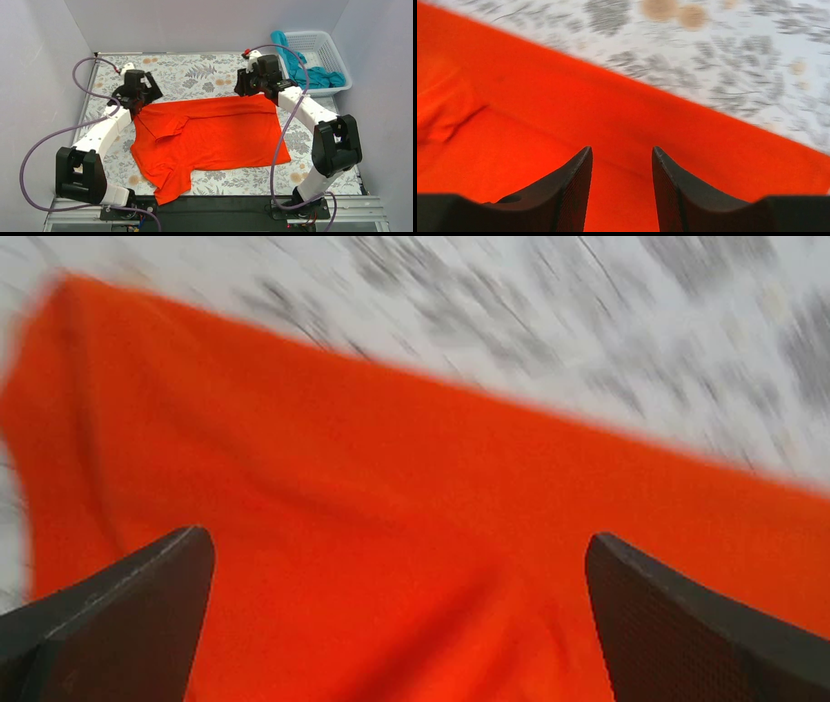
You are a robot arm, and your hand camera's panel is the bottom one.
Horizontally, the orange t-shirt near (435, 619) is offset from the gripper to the right.
